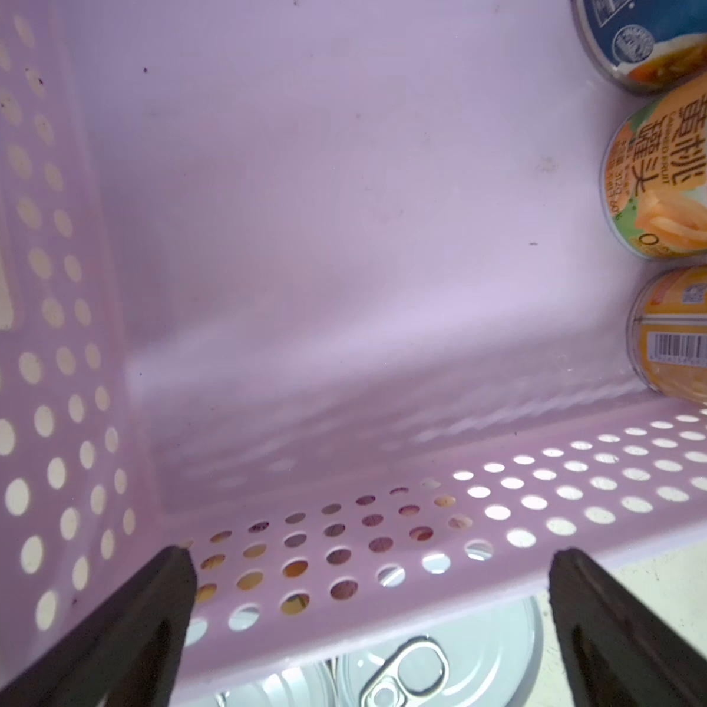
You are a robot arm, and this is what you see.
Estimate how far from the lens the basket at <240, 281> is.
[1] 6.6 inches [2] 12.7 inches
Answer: 1
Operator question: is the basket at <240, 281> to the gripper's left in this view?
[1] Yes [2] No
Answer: 1
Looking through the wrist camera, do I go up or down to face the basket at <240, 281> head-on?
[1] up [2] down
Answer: 1
